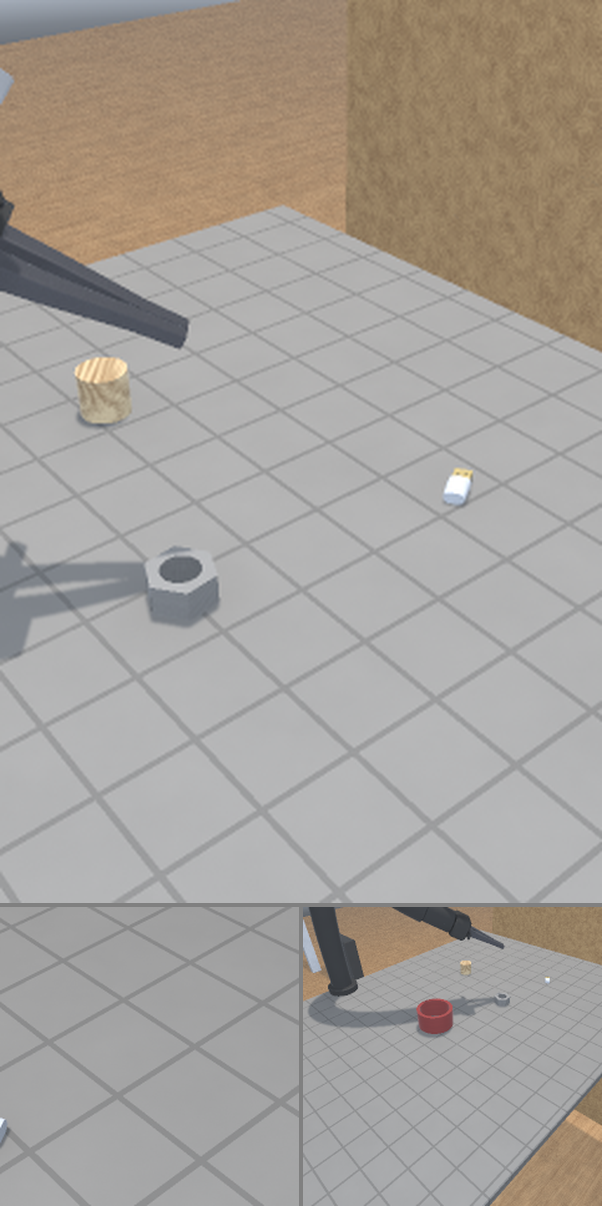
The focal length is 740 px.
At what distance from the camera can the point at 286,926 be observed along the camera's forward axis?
1.626 ft

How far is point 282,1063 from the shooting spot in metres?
0.396

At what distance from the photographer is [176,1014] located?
0.424m

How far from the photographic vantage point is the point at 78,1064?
39.1cm

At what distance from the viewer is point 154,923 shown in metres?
0.496

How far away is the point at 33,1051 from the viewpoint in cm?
39.7

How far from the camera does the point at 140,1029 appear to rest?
0.413 m

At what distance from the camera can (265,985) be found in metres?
0.447

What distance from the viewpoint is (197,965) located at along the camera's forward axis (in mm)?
461
